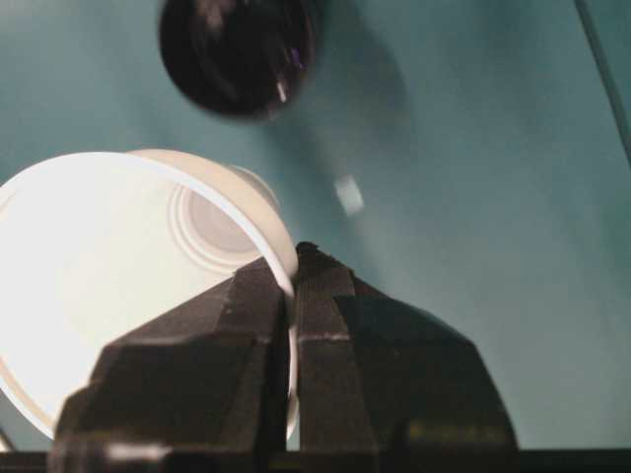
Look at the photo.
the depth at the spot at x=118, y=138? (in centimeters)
about 37.2 cm
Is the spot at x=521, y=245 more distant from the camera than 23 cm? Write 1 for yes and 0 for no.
1
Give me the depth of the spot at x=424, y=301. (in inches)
about 15.4 in
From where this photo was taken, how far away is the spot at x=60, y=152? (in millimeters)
about 379 mm
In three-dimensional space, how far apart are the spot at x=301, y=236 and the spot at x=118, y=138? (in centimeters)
about 12.5 cm
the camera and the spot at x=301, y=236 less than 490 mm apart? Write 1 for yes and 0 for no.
1
